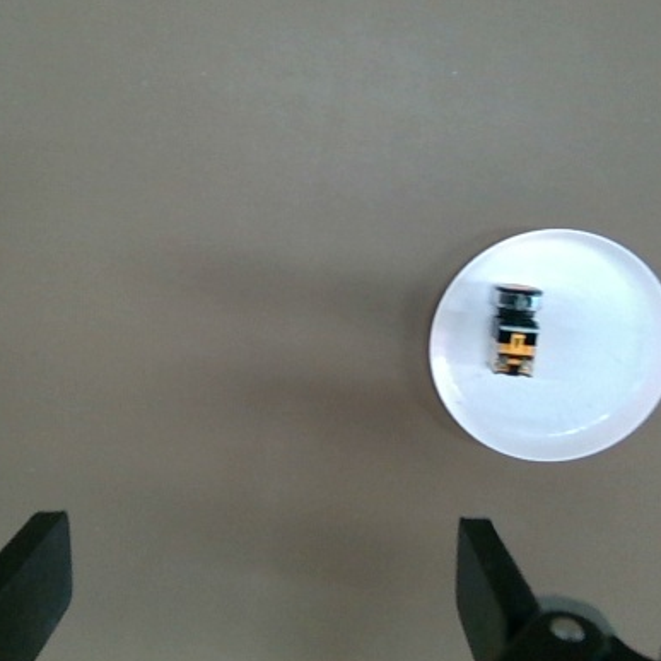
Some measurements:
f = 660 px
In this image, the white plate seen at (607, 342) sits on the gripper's right.
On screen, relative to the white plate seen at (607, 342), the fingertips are lower.
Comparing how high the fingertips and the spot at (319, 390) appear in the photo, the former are lower.
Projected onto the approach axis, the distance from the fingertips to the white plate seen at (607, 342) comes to 34.8 cm.
